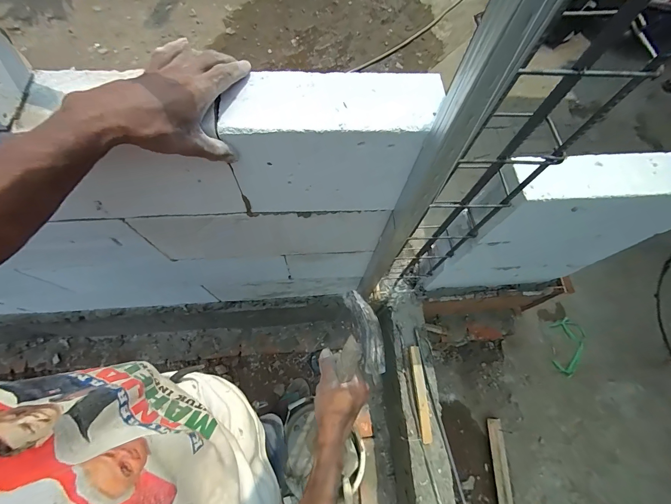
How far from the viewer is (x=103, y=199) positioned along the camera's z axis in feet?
1.584

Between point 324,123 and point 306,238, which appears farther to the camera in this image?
point 306,238

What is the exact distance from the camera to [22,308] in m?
1.007

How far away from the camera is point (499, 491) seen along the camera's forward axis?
1.284 metres

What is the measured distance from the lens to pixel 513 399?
58.06 inches

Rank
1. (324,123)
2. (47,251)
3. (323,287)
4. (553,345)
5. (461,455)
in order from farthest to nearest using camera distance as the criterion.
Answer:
(553,345)
(461,455)
(323,287)
(47,251)
(324,123)

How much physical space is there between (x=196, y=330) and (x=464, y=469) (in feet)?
4.376

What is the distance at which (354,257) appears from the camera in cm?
77.7

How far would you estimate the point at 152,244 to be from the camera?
63.4 cm

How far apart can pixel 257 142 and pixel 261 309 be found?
862mm

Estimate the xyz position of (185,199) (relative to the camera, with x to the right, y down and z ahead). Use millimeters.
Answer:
(-242, -84, 502)

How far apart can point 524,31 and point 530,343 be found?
1.745m

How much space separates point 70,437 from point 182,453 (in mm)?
110

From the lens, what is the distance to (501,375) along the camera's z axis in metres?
1.510

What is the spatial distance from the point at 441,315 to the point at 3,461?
1403 millimetres

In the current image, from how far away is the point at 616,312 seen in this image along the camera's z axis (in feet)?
5.462

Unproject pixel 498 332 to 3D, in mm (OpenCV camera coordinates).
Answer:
(752, 370, 1437)

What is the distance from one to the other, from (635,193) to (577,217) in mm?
99

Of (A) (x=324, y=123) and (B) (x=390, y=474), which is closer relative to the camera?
(A) (x=324, y=123)

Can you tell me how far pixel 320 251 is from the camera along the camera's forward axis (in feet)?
2.401

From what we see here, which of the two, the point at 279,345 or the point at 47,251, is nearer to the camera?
the point at 47,251

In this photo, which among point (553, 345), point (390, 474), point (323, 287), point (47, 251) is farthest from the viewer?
point (553, 345)

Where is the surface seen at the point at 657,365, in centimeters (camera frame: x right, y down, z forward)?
(158.5, 56.0, 153.5)
